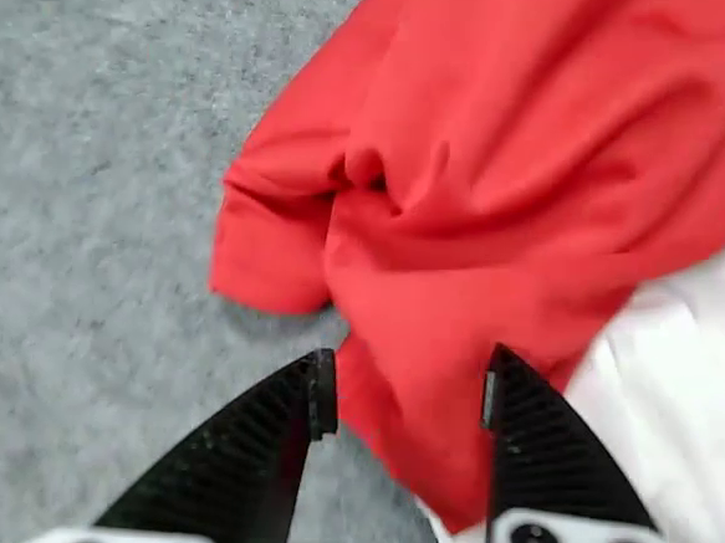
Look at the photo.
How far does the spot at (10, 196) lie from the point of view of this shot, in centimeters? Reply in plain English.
About 20.0 centimetres from the camera.
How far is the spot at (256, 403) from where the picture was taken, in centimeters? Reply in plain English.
It's about 10.7 centimetres away.
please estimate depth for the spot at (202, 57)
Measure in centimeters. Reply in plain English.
Roughly 20.3 centimetres from the viewpoint.
